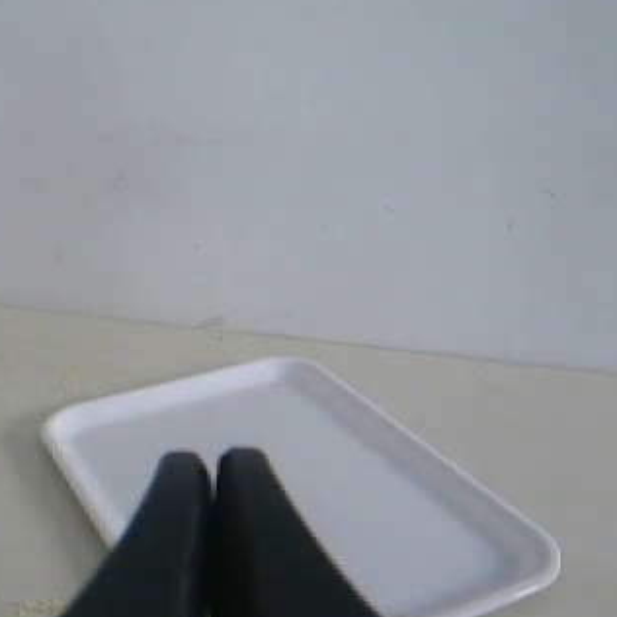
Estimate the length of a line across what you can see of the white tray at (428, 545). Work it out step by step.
Real size ≈ 29.4 cm
Edge pixels: (68, 408), (559, 565)
Apparent size = sqrt((559 - 68)^2 + (565 - 408)^2) = 515 px
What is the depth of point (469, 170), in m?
0.63
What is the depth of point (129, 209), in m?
0.71
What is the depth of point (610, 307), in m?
0.64
